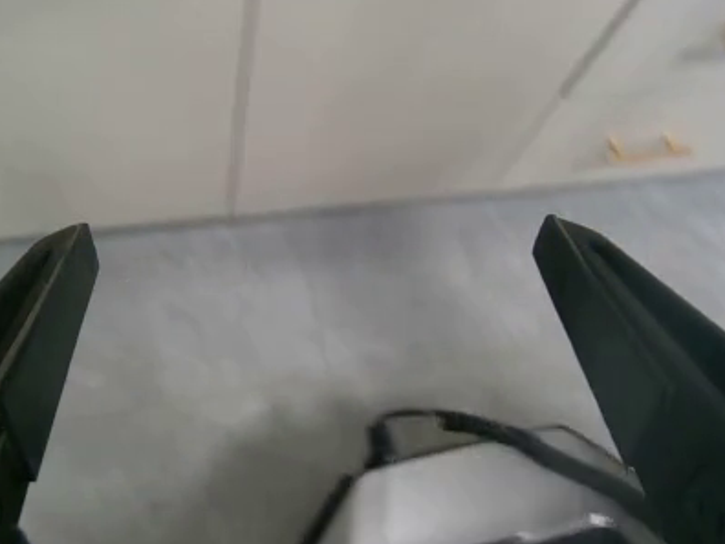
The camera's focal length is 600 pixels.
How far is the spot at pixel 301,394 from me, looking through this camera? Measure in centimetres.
81.2 cm

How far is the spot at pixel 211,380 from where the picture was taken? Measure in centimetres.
78.7 cm

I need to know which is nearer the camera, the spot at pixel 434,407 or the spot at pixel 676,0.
The spot at pixel 676,0

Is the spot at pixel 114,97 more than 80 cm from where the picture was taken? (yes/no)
No

